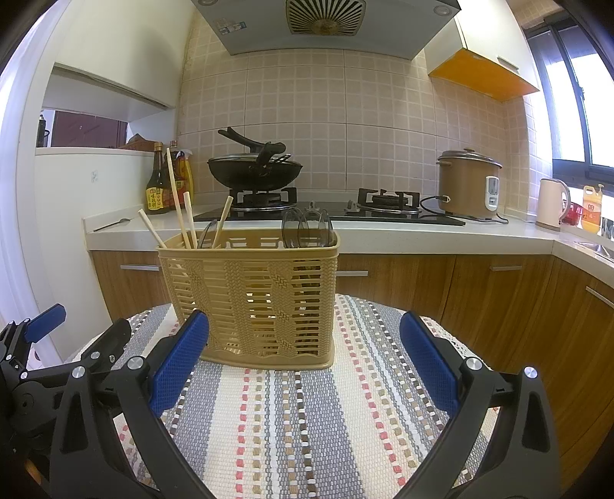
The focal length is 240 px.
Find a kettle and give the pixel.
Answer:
(551, 204)

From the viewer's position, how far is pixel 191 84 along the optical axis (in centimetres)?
85.5

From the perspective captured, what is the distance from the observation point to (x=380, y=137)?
0.936m

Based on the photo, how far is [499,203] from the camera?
3.170ft

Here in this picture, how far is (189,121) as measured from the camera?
3.001 ft

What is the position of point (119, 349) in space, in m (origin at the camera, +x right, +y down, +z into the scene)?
(-0.120, 0.064, 0.107)

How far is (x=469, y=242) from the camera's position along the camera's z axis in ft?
1.477

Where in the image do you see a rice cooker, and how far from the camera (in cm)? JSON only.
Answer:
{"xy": [468, 184], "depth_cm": 66.7}

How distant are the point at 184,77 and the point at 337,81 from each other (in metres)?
0.769

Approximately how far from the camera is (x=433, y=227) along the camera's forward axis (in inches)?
19.10

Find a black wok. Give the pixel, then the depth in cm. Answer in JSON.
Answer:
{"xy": [253, 173], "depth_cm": 61.6}

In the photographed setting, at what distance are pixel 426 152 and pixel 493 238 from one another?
2.190ft

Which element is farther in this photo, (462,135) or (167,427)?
(462,135)

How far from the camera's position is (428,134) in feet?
3.011

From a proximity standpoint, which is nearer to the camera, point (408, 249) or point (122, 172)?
point (408, 249)

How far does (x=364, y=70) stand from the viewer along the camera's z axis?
0.838m

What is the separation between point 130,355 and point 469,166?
101.0 centimetres

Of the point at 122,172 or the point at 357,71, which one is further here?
the point at 357,71

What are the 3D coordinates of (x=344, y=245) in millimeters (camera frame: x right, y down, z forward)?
(75, -9, 460)

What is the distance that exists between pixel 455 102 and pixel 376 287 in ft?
3.576
